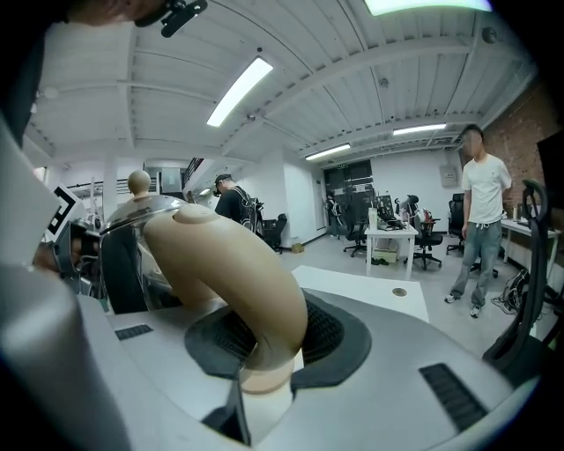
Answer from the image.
pixel <357, 192> or pixel <402, 253> in front: pixel <402, 253>
pixel <299, 255> distance to camera: 3.2 m
3D dist pixel <402, 253> to pixel <389, 234>: 1.6 m
straight-line distance pixel <357, 192> to pixel <353, 295>: 4.7 m
estimated depth of pixel <389, 234>: 1.2 m
distance from pixel <299, 255> to pixel <318, 278>: 2.6 m
camera range to pixel <318, 278>: 0.6 m
